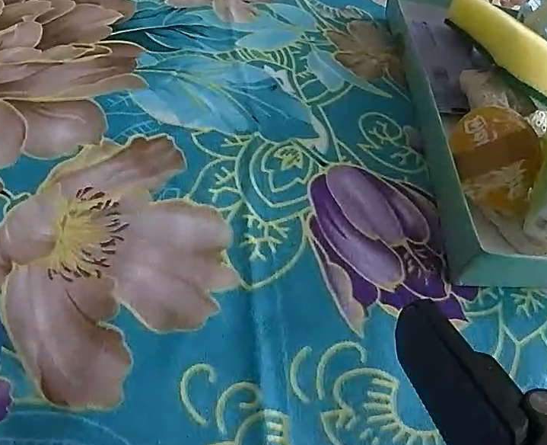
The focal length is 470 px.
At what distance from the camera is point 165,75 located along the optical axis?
25.2 centimetres

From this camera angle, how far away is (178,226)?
20.0cm

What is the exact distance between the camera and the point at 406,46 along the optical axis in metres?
0.28

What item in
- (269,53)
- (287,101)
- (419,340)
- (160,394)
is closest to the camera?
(419,340)

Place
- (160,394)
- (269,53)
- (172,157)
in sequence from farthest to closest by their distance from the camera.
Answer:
(269,53)
(172,157)
(160,394)

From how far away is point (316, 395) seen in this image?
0.17 meters

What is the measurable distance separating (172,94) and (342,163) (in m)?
0.10

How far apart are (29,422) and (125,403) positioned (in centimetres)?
3.6

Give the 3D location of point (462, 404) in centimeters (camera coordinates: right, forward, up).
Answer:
(3.8, 8.3, -3.6)

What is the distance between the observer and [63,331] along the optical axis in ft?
0.53

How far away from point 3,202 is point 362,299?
16.7 cm

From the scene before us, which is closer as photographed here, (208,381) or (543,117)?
(208,381)

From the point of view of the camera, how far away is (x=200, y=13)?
0.30 meters

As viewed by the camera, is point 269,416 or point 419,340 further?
point 269,416

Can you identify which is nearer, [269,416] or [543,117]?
[269,416]

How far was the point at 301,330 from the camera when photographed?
7.16 inches

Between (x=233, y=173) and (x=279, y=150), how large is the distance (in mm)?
29

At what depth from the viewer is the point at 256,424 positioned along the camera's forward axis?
156 mm

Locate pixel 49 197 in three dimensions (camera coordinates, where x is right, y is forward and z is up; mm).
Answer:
(-103, 197, 10)

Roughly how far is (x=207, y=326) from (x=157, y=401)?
3.6cm

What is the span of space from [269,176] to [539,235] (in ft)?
0.45

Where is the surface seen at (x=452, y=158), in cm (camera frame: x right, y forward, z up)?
(8.7, 21.2, 2.9)

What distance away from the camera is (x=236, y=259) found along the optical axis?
19.6cm
